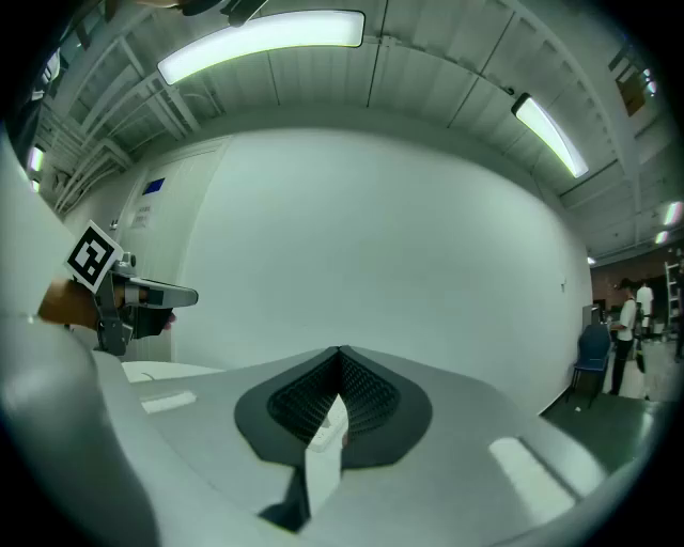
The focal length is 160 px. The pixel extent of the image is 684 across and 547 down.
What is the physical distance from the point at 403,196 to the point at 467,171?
62.5 cm

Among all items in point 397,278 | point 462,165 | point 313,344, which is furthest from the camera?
point 462,165

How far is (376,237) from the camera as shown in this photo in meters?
0.704

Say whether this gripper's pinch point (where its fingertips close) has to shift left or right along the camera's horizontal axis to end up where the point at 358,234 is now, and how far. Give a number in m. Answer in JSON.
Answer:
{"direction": "right", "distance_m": 0.081}

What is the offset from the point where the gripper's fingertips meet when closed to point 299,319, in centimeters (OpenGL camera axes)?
(-16.3, -14.6, -51.9)

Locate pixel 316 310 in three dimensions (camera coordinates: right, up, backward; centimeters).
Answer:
(-10.1, -16.0, -63.7)

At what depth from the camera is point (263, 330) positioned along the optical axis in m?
0.609

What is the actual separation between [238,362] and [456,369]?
1.011 meters

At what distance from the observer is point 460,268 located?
0.703m

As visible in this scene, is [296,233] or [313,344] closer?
[313,344]

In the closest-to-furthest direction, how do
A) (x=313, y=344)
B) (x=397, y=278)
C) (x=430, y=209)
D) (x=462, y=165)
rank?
1. (x=313, y=344)
2. (x=397, y=278)
3. (x=430, y=209)
4. (x=462, y=165)

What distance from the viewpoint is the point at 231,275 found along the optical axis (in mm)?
638

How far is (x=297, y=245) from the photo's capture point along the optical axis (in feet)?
2.217

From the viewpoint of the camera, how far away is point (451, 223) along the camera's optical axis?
2.443 feet

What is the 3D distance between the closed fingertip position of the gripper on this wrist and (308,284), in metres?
0.560

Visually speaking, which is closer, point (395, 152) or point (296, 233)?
point (296, 233)

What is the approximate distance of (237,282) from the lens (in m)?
0.634

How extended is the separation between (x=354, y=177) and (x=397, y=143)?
0.434 m

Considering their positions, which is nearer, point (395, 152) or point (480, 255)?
point (480, 255)

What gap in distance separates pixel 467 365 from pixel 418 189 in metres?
0.953

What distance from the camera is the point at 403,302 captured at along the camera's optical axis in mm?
661

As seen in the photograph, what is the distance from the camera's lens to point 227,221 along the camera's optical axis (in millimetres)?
675

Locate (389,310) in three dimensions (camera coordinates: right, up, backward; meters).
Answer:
(0.201, -0.166, -0.653)

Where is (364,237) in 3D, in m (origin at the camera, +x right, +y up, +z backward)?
(0.103, 0.147, -0.700)

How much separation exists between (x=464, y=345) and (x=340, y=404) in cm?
64.7

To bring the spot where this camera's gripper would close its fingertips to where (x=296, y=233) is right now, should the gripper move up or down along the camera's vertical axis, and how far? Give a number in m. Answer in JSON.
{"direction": "up", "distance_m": 0.218}

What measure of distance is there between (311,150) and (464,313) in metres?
1.179
